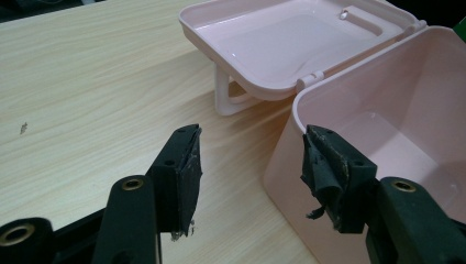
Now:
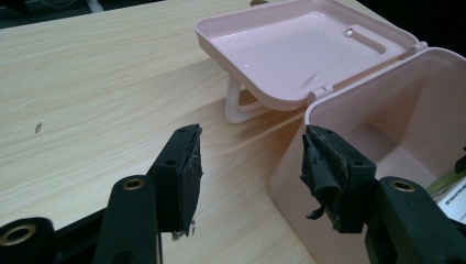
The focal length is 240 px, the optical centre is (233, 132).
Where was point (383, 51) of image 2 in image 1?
[379, 32]
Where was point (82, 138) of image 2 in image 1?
[70, 136]
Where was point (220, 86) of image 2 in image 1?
[211, 77]
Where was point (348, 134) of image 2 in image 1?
[346, 122]
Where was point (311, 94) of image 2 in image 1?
[300, 81]
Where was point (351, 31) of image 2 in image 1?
[345, 13]
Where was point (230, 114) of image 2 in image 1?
[220, 107]
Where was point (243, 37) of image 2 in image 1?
[231, 25]
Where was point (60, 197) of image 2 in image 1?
[48, 198]
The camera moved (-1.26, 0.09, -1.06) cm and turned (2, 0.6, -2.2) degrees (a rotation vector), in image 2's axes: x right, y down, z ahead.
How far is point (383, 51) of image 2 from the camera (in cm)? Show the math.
Same point in image 1: (379, 32)
Lens distortion: small
Without the rotation = (379, 32) rotated by (-2, -0.6, 2.2) degrees = (377, 48)
Disparity in x = 377 - 383 = -6 px, too small to triangulate
Depth by eye ~ 28.1 cm
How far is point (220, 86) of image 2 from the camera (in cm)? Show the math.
Same point in image 1: (211, 77)
Lens distortion: small
Without the rotation = (211, 77) rotated by (-2, -0.6, 2.2) degrees = (211, 85)
Disparity in x = 211 - 220 = -9 px, too small to triangulate
Depth by eye ~ 35.3 cm
